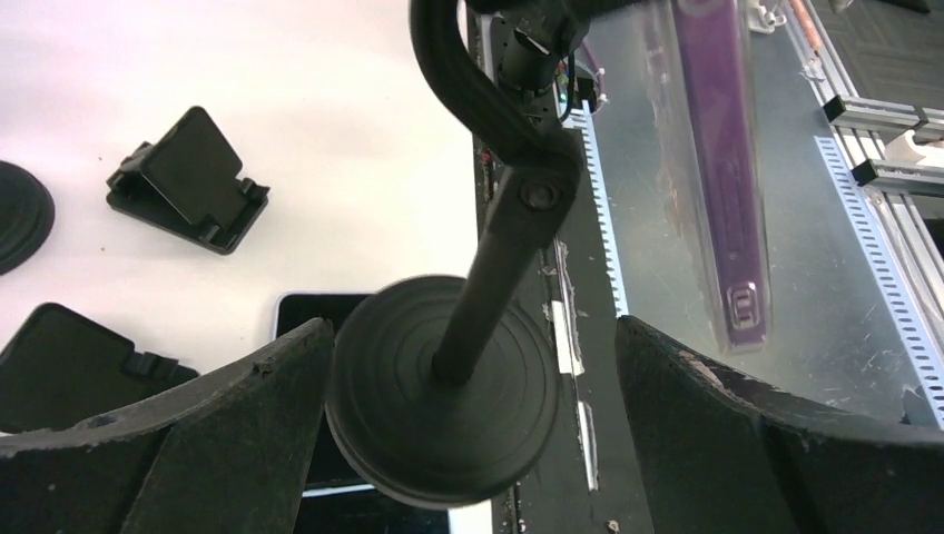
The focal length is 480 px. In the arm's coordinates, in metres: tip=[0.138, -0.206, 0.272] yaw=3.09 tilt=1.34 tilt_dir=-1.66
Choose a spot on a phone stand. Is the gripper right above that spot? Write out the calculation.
Phone stand: pixel (445, 384)
Spot straight below the gripper: (452, 370)
Error right in the picture ≈ -0.002 m
Error up in the picture ≈ -0.003 m
Picture right, in the arm's axes = (cos(yaw), sin(yaw)) = (cos(3.09), sin(3.09)) = (-0.999, 0.052)
Picture up, in the arm's axes = (-sin(yaw), cos(yaw)) = (-0.052, -0.999)
Move = error right × picture right + error up × picture up = -0.002 × (-0.999, 0.052) + (-0.003) × (-0.052, -0.999) = (0.002, 0.003) m
Goal = tip + move = (0.138, -0.206) + (0.002, 0.003) = (0.140, -0.203) m
Distance to move = √(0.002² + 0.003²) = 0.004 m
Lined up (within 0.02 m)? 0.004 < 0.02, so yes
